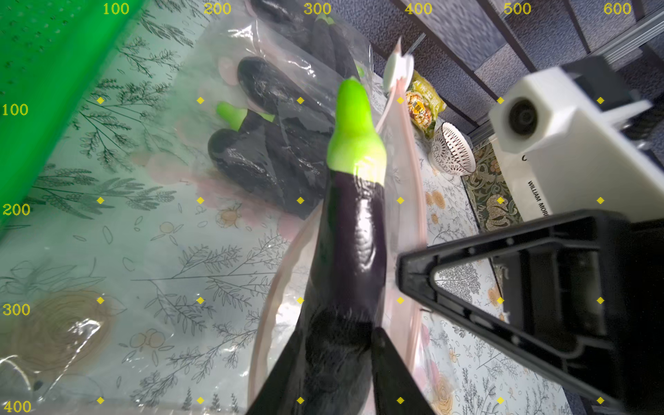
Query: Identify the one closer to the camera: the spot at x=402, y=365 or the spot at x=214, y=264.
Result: The spot at x=402, y=365.
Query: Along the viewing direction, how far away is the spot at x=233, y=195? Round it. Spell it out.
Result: Twenty-three centimetres.
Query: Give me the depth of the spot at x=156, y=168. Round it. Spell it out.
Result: Twenty centimetres.
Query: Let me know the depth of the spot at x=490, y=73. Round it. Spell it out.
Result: Fifty-nine centimetres.
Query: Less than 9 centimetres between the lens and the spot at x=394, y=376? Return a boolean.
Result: True
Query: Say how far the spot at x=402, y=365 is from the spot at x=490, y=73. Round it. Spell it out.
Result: Seventy-four centimetres.
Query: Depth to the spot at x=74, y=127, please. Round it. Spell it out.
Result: Eighteen centimetres.
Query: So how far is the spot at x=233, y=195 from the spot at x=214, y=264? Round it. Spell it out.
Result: Six centimetres.
